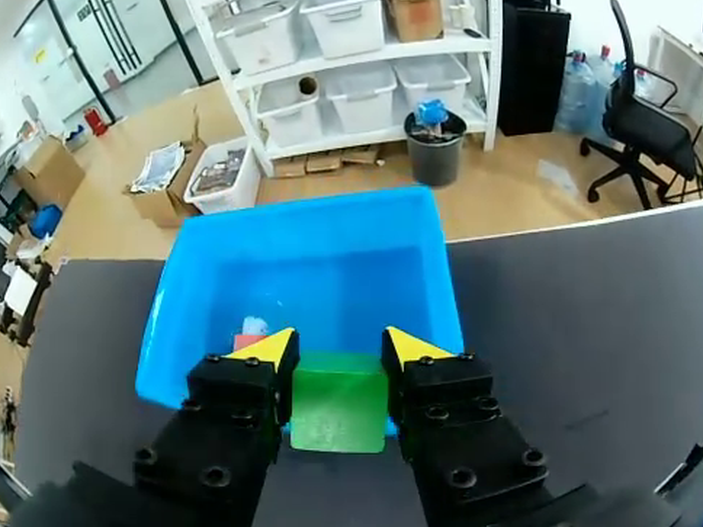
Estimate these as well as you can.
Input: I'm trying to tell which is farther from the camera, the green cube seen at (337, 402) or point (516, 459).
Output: Of the green cube seen at (337, 402) and point (516, 459), the one with the larger depth is the green cube seen at (337, 402).
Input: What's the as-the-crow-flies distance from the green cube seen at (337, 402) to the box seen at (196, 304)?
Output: Going straight from the green cube seen at (337, 402) to the box seen at (196, 304) covers 21.7 cm.
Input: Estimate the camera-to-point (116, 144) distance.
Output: From the lens, point (116, 144) is about 232.8 cm away.
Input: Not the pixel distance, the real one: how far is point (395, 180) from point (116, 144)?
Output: The distance from point (395, 180) to point (116, 144) is 294.2 cm.
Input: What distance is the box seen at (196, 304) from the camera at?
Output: The box seen at (196, 304) is at a depth of 26.5 cm.
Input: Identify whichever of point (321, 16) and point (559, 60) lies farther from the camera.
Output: Of point (321, 16) and point (559, 60), the one farther from the camera is point (559, 60).
